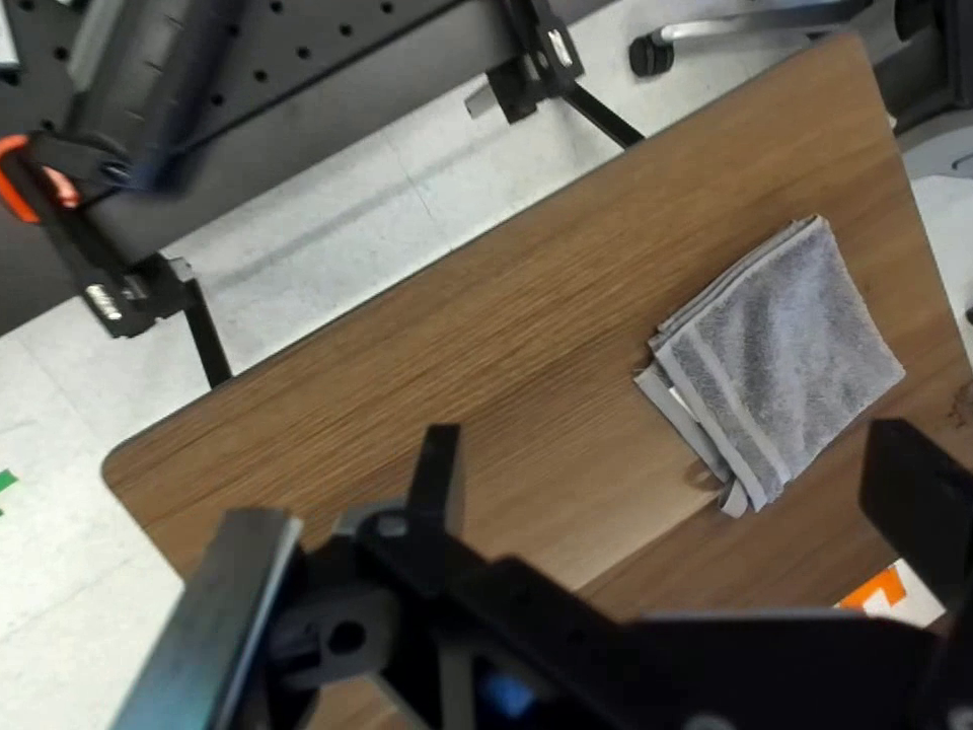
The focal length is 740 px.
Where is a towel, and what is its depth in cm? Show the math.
Position in the image: (784, 355)
Edge pixels: (680, 432), (865, 306)
Span in the image = sqrt((865 - 680)^2 + (432 - 306)^2) = 224 px
Actual span: about 19.5 cm
Distance from the camera = focal length * actual span / span in the image = 740 * 19.5 / 224 = 64.4 cm
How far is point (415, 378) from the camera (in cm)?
58.3
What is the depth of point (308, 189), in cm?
122.5
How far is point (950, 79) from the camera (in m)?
0.791
